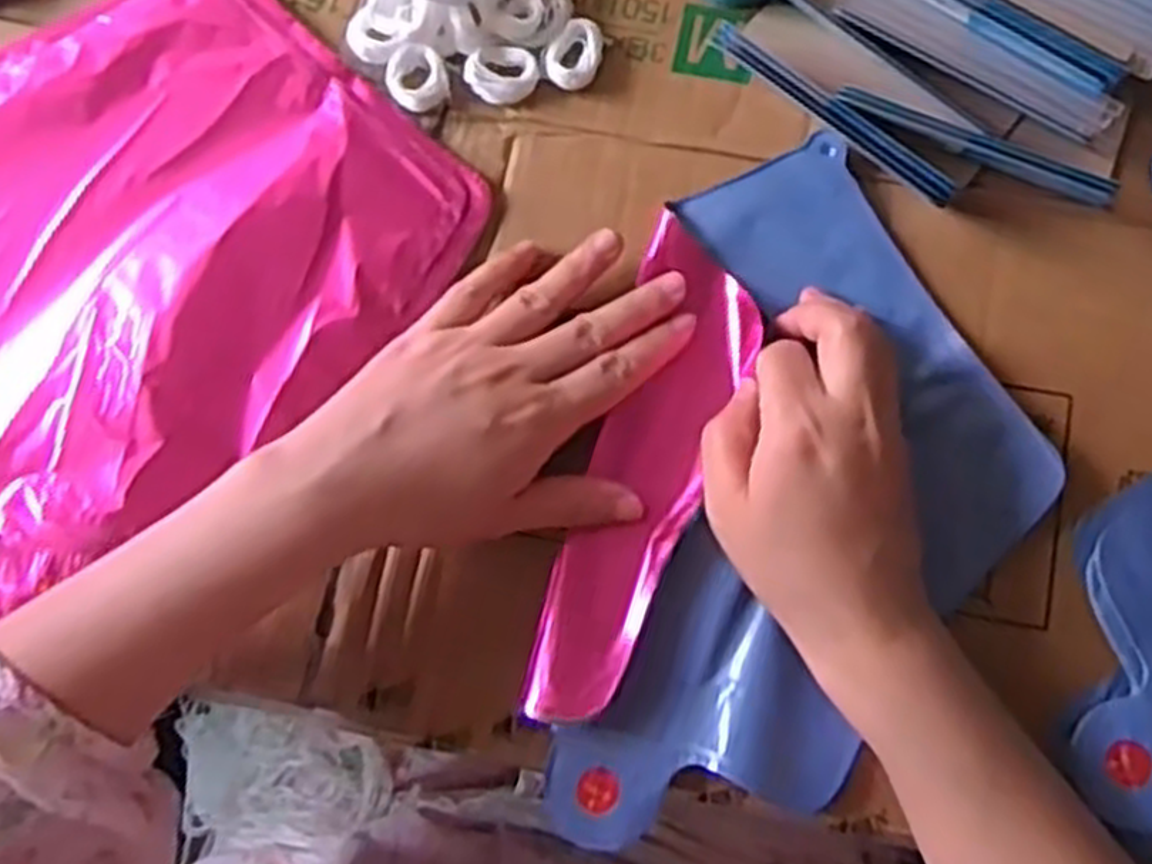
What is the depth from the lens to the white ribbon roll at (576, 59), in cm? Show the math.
Edges: (573, 17), (573, 92)
Actual size across the line of sight ≈ 3.1 cm
Size in pixels = 92 - 17 = 75 px
Focal length ≈ 1120 px
Distance = focal length · actual size / size in pixels = 1120 · 3.1 / 75 = 46.3 cm
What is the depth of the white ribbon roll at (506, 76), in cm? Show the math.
Edges: (462, 76), (540, 76)
Actual size across the line of sight ≈ 3.2 cm
Size in pixels = 540 - 462 = 78 px
Distance = focal length · actual size / size in pixels = 1120 · 3.2 / 78 = 45.9 cm
